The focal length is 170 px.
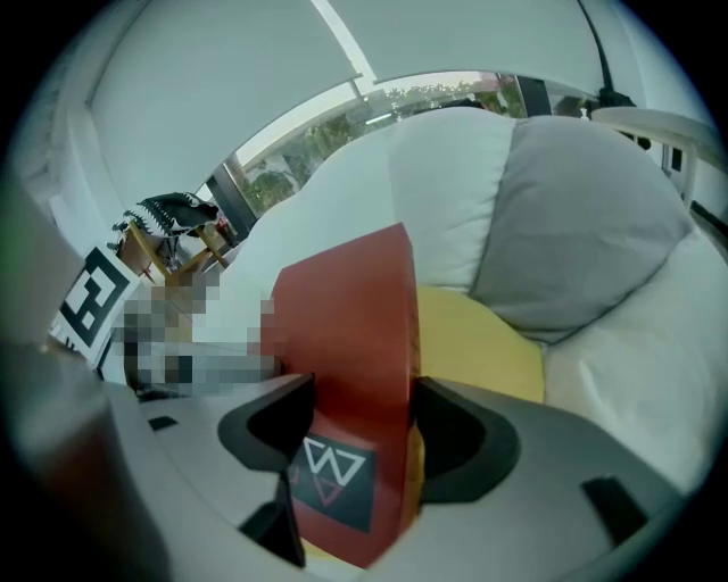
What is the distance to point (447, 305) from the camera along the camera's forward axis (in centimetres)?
22.5

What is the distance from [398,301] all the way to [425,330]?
0.430 feet

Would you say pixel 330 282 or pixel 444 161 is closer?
pixel 330 282

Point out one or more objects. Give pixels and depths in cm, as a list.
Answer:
- book (352, 318): 10.7 cm
- yellow seat cushion (478, 342): 16.8 cm

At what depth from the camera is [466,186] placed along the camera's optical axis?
0.202 meters

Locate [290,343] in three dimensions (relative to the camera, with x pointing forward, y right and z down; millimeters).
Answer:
(120, -57, 40)

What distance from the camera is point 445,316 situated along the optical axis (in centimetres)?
21.3

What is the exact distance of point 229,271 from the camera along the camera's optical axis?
37.1 centimetres

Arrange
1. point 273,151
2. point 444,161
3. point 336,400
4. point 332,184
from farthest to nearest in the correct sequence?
1. point 273,151
2. point 332,184
3. point 444,161
4. point 336,400

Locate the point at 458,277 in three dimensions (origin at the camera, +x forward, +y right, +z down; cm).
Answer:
(24.5, 14.4, -2.1)

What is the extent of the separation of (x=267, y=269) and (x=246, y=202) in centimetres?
76.1

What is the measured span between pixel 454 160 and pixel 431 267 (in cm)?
17.4

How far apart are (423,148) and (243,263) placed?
0.458m

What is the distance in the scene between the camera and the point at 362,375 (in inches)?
3.62

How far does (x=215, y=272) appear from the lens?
66.6 centimetres

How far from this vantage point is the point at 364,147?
303mm

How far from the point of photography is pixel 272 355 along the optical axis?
0.124m

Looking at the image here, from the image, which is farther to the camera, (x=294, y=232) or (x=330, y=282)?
(x=294, y=232)
